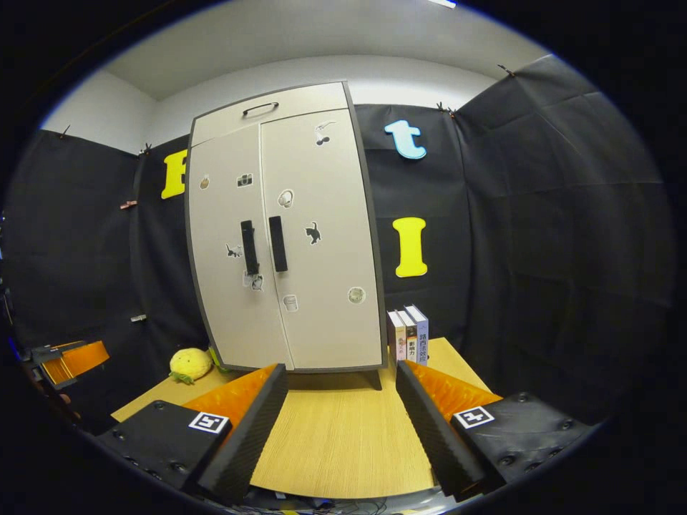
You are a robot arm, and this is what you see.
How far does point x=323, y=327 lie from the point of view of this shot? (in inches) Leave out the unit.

21.5

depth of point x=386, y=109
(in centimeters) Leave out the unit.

98.9

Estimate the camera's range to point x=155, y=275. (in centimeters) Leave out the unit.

94.5

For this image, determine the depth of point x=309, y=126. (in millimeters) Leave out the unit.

501

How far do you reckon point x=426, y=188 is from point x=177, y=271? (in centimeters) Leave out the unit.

134.1

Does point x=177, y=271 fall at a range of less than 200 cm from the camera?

Yes

